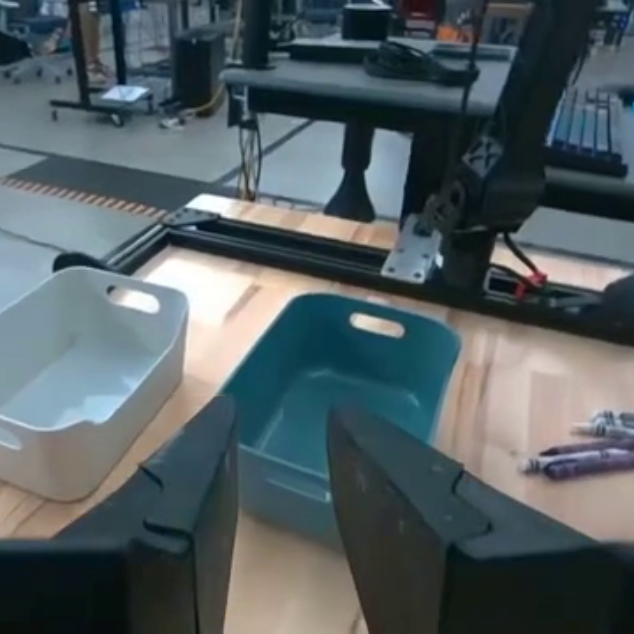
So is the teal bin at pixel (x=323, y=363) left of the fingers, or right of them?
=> Right!
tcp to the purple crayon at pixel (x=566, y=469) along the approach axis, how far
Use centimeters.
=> Something like 27.6 cm.
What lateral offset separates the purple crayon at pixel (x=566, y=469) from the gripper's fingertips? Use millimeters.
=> Something like 246 mm right.
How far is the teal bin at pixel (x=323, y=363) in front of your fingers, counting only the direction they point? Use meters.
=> About 0.385 m.
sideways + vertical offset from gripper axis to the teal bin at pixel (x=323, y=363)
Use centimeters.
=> It's 7.2 cm right and 16.0 cm down.
